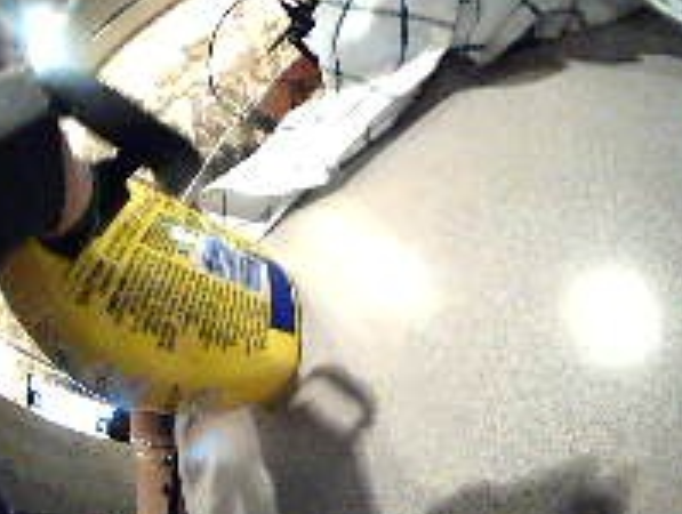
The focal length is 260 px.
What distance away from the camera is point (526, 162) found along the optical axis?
2.85 inches

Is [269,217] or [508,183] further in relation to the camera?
[269,217]

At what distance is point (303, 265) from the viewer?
139 mm

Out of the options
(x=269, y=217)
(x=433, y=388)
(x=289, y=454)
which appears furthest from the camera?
(x=269, y=217)

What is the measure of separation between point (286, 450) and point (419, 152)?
0.141m

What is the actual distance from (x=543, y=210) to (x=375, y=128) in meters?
0.103

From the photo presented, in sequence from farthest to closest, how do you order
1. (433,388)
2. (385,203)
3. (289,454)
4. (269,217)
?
1. (269,217)
2. (385,203)
3. (289,454)
4. (433,388)

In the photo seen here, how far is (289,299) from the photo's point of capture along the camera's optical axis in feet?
0.385

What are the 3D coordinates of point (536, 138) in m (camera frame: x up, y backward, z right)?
(0.045, -0.074, 0.067)

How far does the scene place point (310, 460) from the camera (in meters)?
0.072

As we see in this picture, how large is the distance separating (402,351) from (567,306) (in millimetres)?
45

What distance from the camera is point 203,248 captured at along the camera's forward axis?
3.71 inches

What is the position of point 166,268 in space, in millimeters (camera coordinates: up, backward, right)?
(-2, -77, -58)

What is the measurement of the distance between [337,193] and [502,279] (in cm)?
10.8

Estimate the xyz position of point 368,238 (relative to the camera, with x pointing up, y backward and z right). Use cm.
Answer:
(0.8, -11.0, 1.1)

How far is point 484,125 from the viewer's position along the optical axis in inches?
3.73

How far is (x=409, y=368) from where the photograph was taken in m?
0.066

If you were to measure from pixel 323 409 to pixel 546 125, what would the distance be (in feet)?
0.430

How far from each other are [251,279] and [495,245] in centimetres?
8.9

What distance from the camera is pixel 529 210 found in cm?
6.4

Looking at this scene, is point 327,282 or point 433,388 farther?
point 327,282

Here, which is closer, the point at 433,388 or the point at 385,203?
the point at 433,388

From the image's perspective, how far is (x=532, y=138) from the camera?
7.5 centimetres
